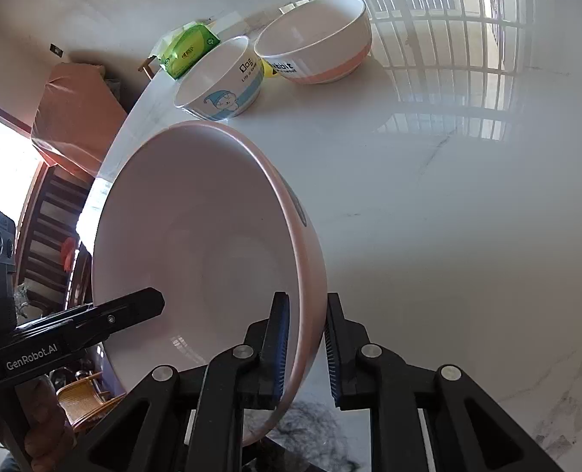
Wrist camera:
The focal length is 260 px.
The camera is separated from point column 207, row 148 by 13cm.
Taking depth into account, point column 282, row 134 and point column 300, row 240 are 18cm apart.
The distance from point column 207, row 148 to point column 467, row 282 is 16cm.
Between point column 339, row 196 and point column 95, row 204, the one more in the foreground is point column 339, row 196.
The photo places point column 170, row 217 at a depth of 16cm.
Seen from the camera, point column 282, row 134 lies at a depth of 23cm.
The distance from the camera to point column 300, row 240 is 8cm.
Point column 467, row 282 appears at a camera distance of 12cm.
